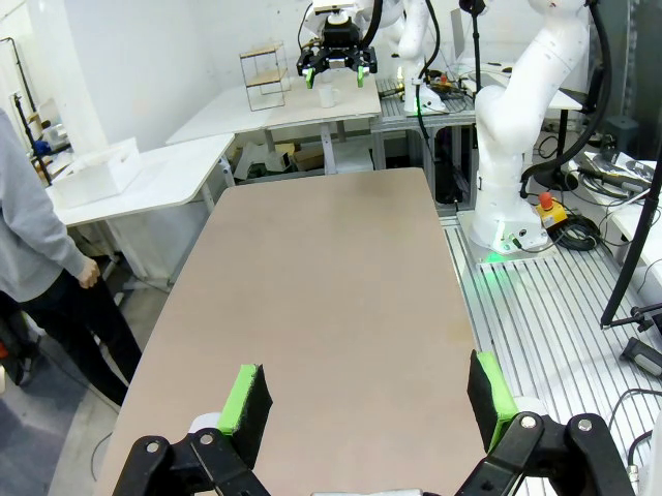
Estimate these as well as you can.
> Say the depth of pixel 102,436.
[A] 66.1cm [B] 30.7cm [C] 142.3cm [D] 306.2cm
C
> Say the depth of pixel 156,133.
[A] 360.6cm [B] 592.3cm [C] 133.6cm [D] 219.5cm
D
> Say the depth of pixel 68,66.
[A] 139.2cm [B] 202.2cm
A
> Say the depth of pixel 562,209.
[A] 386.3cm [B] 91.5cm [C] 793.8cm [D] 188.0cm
B
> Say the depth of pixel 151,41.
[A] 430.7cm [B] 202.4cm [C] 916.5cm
B
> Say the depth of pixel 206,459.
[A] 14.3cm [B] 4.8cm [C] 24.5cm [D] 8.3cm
D
